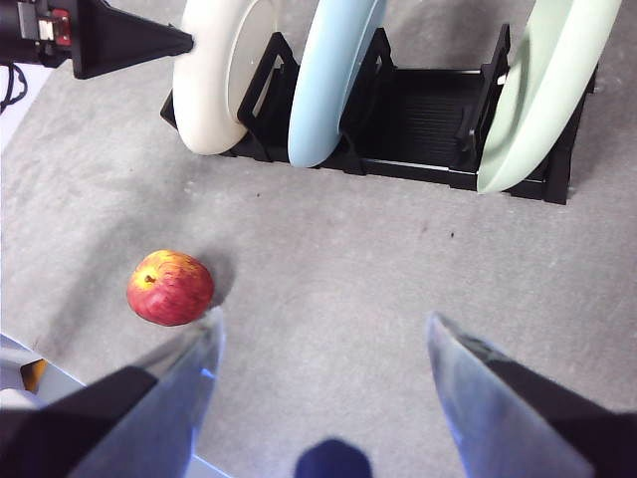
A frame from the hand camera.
**Question:** How do I get my jaws over to the plate near (343, 25)? Need all three directions. Answer in m. Use a full sentence.
**Answer:** To bring the fingertips to the plate near (343, 25), the gripper must move 0.012 m right, 0.095 m up and 0.202 m forward.

**Question:** What's the z-distance of the apple from the camera? Answer in m. Use a full sentence.
**Answer:** From the lens, the apple is about 0.416 m away.

**Question:** how much to nudge the hand left or right for the apple
Answer in m. Use a full sentence.
**Answer:** The lateral offset of the apple from the gripper fingertips is 0.142 m left.

